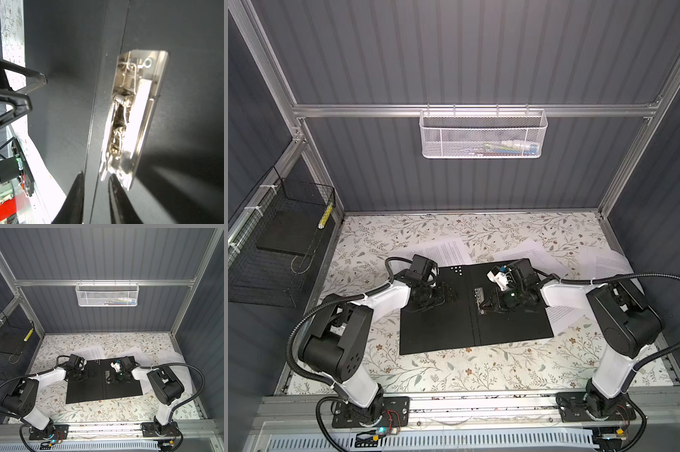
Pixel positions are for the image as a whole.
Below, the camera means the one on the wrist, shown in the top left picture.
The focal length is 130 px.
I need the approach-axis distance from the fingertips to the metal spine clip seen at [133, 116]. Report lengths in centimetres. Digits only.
1.5
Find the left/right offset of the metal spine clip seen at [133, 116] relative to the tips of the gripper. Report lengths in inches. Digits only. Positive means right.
+1.1
